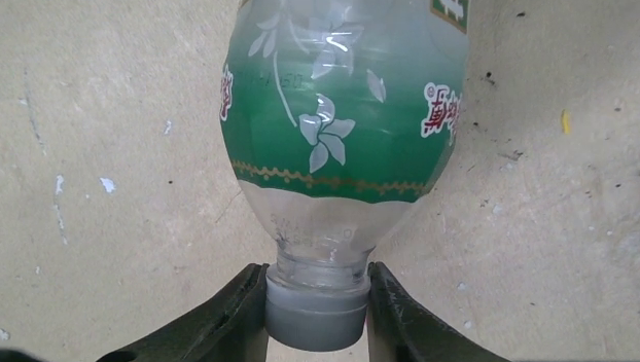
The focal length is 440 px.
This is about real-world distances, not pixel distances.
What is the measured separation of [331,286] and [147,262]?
11.1cm

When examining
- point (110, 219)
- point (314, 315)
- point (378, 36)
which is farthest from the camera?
point (110, 219)

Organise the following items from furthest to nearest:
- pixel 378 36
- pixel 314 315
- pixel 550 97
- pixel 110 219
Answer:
pixel 110 219 > pixel 550 97 > pixel 314 315 > pixel 378 36

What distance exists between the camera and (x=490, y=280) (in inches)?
7.10

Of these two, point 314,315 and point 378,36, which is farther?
point 314,315

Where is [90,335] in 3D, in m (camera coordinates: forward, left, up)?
(0.204, 0.105, -0.071)

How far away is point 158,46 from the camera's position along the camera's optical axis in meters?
0.181

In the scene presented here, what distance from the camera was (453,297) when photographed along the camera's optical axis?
183 mm

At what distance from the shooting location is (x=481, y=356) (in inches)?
2.80

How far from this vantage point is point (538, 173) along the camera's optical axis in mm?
172

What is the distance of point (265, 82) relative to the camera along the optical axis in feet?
0.322

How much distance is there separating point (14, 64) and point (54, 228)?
70 mm

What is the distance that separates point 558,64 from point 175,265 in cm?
17.6

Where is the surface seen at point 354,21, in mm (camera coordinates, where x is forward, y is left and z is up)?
(94, -7, 33)

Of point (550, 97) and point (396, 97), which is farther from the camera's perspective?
point (550, 97)

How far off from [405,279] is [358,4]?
12.3 centimetres

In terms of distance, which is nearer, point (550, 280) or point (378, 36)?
point (378, 36)

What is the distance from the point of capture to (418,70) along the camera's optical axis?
0.097 metres

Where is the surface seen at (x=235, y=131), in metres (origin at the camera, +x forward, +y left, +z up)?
(0.107, 0.020, 0.012)

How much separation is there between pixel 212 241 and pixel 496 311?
12.4 centimetres

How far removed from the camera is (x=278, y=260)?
0.124 metres

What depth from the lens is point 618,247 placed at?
0.172 meters

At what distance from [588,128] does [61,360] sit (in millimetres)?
251
